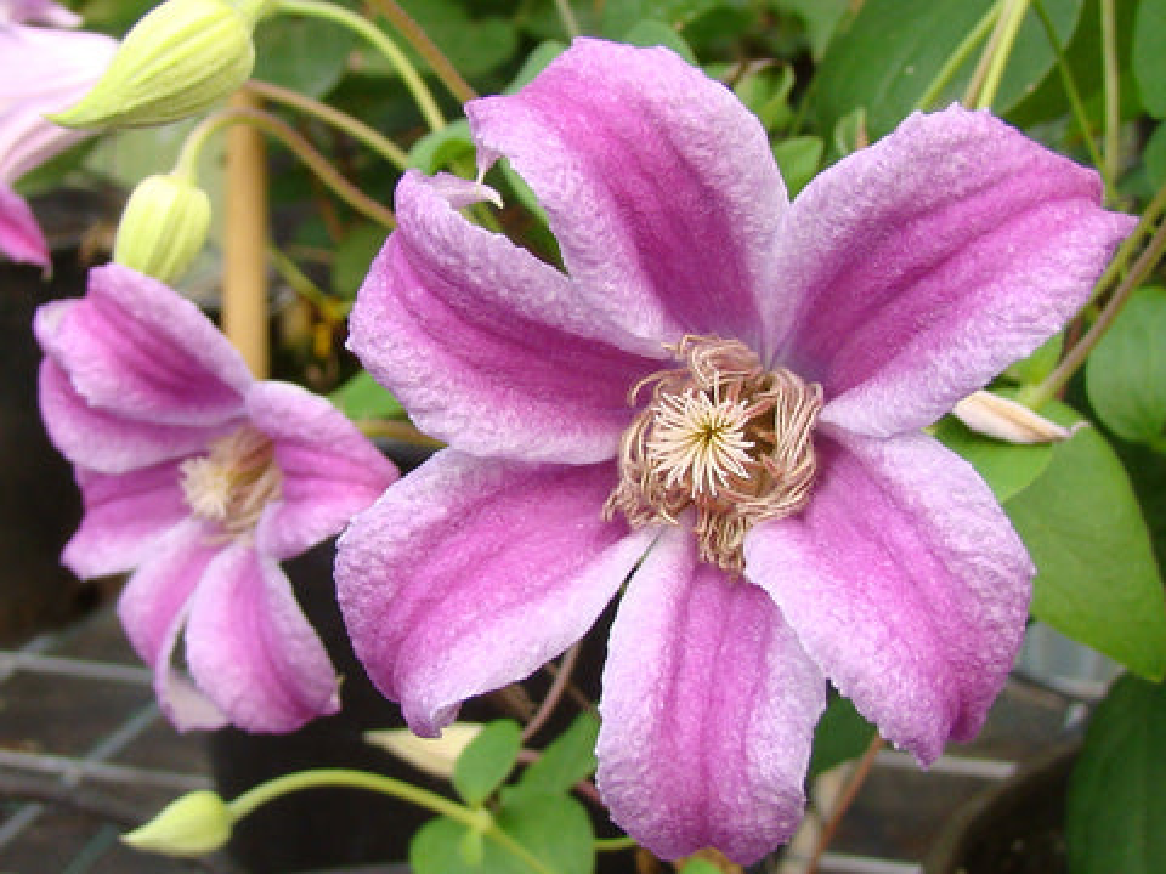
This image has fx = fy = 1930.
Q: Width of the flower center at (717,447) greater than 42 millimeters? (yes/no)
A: No.
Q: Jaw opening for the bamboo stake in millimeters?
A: 6 millimeters.
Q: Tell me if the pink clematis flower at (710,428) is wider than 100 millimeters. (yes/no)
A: No.
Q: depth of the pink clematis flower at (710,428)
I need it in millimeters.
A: 203 millimeters.
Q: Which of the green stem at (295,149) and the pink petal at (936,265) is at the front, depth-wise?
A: The pink petal.
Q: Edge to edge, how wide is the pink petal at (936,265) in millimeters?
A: 24 millimeters.
